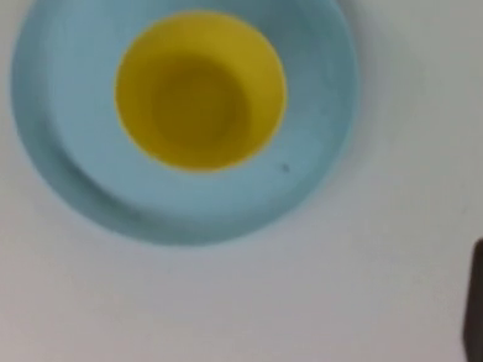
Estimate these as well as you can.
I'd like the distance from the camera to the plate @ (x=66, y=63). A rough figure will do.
40 cm
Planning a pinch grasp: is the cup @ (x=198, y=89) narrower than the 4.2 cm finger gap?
no
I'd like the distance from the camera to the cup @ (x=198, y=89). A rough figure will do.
40 cm
